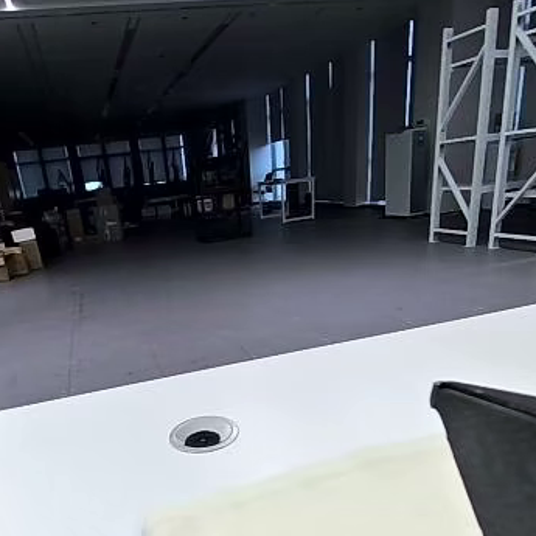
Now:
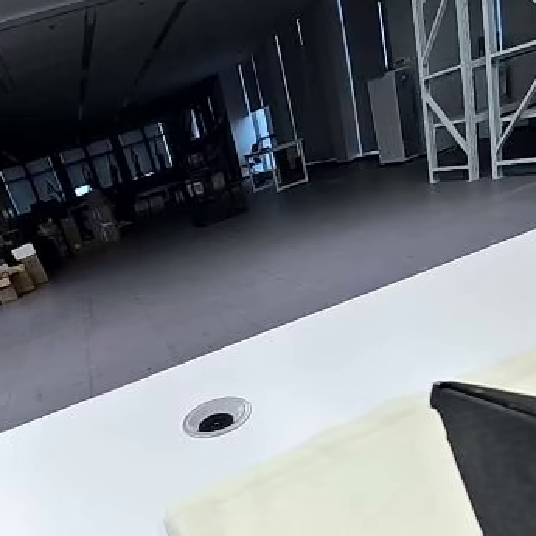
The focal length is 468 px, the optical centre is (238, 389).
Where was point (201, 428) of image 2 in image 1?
[187, 442]
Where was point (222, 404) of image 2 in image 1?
[211, 422]
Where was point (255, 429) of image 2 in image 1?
[241, 452]
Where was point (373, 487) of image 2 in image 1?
[349, 525]
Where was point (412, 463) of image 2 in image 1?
[388, 509]
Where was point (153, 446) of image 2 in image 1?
[137, 452]
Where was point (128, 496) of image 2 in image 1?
[107, 498]
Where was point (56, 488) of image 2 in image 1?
[35, 479]
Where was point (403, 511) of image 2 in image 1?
out of view
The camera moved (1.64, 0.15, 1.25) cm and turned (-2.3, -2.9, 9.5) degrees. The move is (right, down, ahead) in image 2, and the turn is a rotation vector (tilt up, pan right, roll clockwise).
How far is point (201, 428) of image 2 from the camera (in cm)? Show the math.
Same point in image 1: (187, 442)
Lens distortion: small
Corrected for the turn = (187, 442) rotated by (2.3, 2.9, -9.5) degrees = (219, 429)
Parallax in x = 219 - 201 = 18 px
Pixels from centre = 219 - 238 = -19 px
Depth = (focal length * move right - pixels from centre * move ahead) / parallax = (468 * 1.64 - (-19) * 1.25) / 18 = (767.52 - (-23.75)) / 18 = 791.27 / 18 = 44.0 cm
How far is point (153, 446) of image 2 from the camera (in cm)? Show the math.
Same point in image 1: (137, 452)
Lens distortion: small
Corrected for the turn = (137, 452) rotated by (2.3, 2.9, -9.5) degrees = (172, 446)
Parallax in x = 172 - 153 = 19 px
Pixels from centre = 172 - 238 = -66 px
Depth = (focal length * move right - pixels from centre * move ahead) / parallax = (468 * 1.64 - (-66) * 1.25) / 19 = (767.52 - (-82.5)) / 19 = 850.02 / 19 = 44.7 cm
